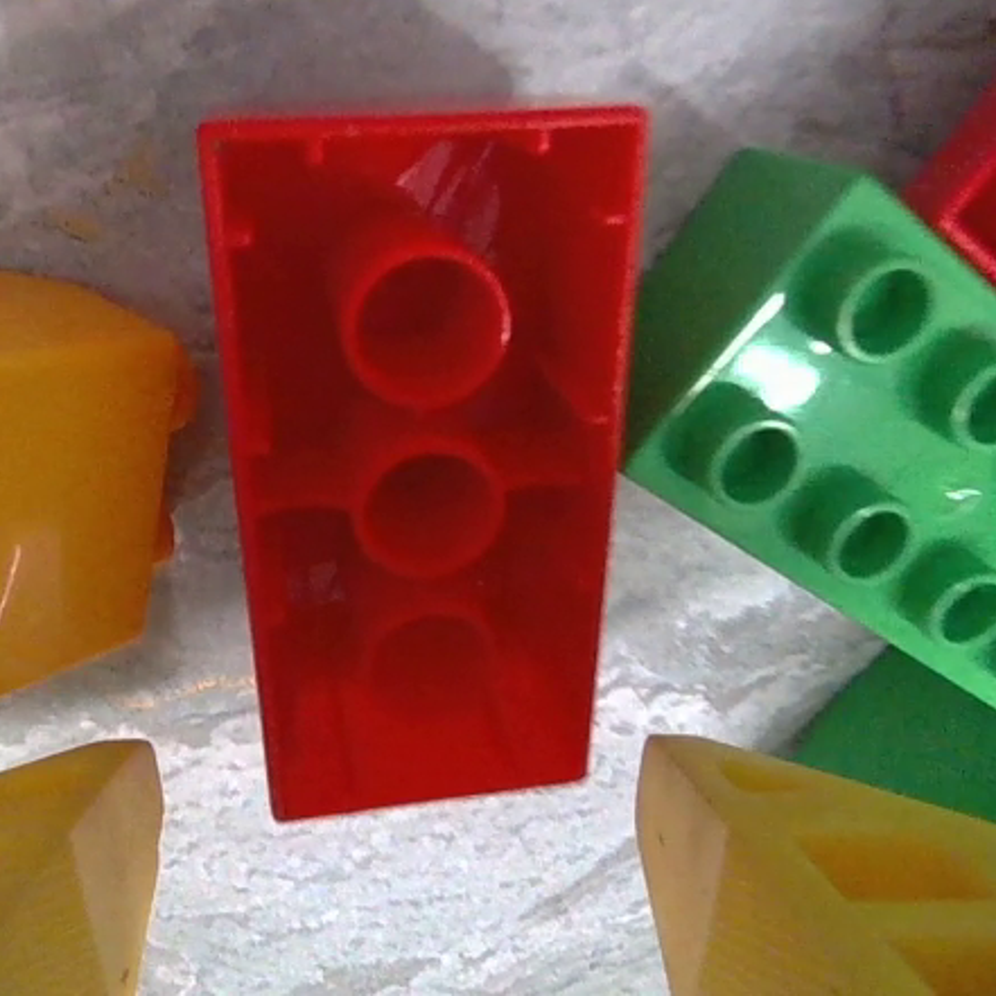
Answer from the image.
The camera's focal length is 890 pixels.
If the camera were centred on the upturned red brick seen at (418,488) and should pan to centre the green brick seen at (870,479), which pan direction would be an error, right or left?
a: left
b: right
a

Sorting the green brick seen at (870,479) and the upturned red brick seen at (418,488) by pixel x in descending order, which comes first, the upturned red brick seen at (418,488) or the green brick seen at (870,479)?
a: the upturned red brick
b: the green brick
b

